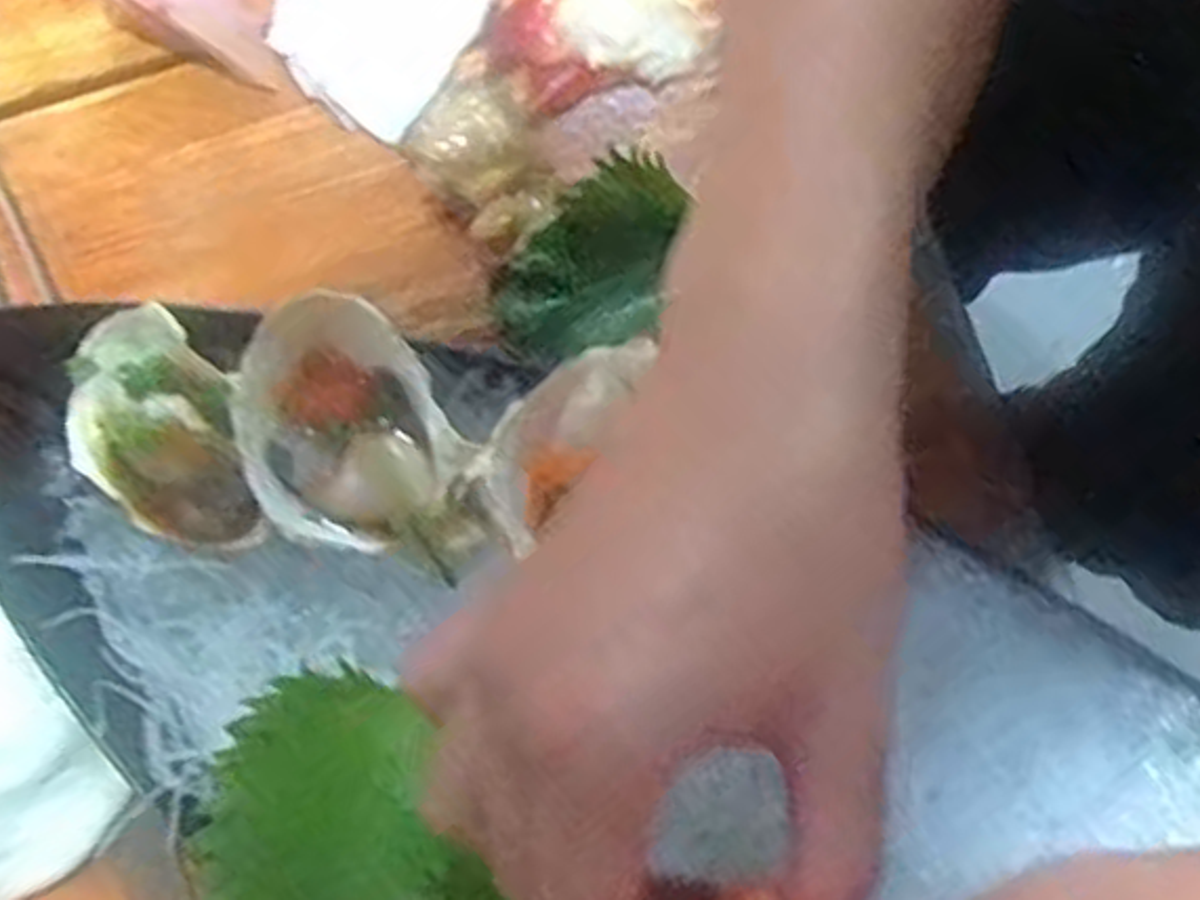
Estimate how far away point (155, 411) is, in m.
0.350
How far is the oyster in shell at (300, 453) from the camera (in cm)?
35.0
